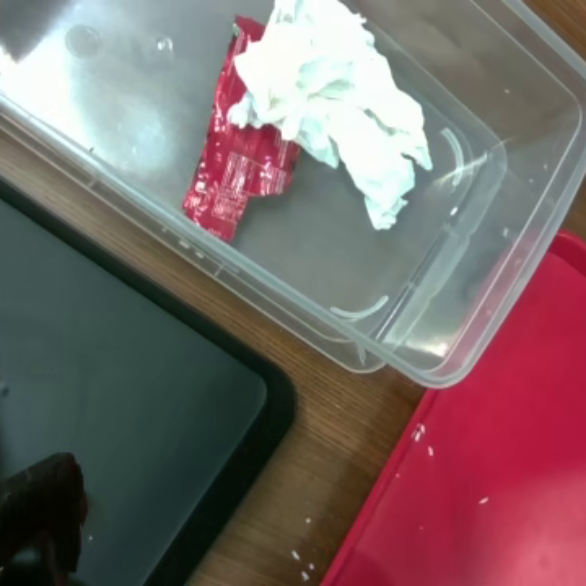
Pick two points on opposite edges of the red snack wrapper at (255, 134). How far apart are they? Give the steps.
Real size: about 5.1 cm
Endpoints: (211, 122), (298, 147)
Apparent size = sqrt((298 - 211)^2 + (147 - 122)^2) = 91 px
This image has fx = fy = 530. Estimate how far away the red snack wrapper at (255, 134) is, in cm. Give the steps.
Distance = focal length * real size / apparent size = 530 * 5.1 / 91 = 29.7 cm
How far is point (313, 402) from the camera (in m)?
0.329
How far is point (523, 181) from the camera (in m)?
0.311
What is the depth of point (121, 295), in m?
0.297
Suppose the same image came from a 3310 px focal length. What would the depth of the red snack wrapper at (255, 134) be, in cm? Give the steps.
Distance = focal length * real size / apparent size = 3310 * 5.1 / 91 = 185.5 cm
